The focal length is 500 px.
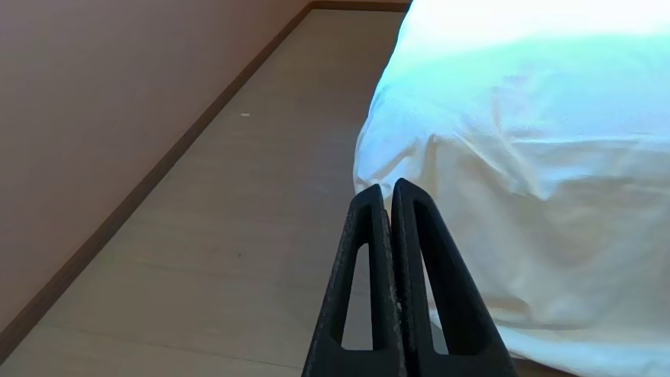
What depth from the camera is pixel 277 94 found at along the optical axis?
1.819m

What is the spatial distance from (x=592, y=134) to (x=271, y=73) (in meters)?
1.659

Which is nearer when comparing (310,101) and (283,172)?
(283,172)

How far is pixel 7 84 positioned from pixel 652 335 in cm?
105.7

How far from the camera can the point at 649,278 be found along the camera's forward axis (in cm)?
46.6

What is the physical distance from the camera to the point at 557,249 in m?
0.475

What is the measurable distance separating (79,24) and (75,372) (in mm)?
702

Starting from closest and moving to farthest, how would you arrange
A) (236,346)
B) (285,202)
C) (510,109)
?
(510,109)
(236,346)
(285,202)

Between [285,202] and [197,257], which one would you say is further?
[285,202]

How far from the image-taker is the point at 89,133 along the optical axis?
3.691 ft

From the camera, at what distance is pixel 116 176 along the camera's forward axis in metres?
1.228

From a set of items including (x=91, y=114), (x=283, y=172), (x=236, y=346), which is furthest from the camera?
(x=283, y=172)

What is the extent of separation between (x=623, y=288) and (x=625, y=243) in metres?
0.053

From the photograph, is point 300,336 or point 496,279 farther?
point 300,336

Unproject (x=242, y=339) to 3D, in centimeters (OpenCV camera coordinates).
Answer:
(-17.3, 28.6, 93.3)

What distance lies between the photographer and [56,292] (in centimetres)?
104.2

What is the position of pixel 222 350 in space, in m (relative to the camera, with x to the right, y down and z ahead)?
(-0.207, 0.302, 0.915)

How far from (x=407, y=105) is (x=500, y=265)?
0.183m

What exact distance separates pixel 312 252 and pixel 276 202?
22.0cm

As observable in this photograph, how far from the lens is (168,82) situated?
55.81 inches

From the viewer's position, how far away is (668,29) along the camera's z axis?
1.764ft

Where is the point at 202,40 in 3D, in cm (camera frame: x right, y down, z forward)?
(-40.7, -45.3, 158.2)

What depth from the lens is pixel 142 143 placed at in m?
1.324
